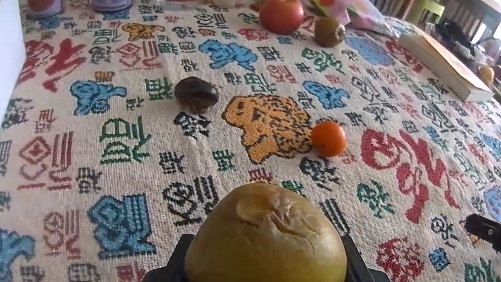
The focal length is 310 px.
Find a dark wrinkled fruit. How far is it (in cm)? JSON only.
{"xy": [194, 92], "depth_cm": 27.3}
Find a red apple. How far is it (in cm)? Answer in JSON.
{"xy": [281, 10], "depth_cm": 42.8}
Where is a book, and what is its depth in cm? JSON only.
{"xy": [421, 45], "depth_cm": 55.4}
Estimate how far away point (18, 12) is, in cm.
24.0
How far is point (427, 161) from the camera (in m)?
0.33
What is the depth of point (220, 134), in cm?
27.8
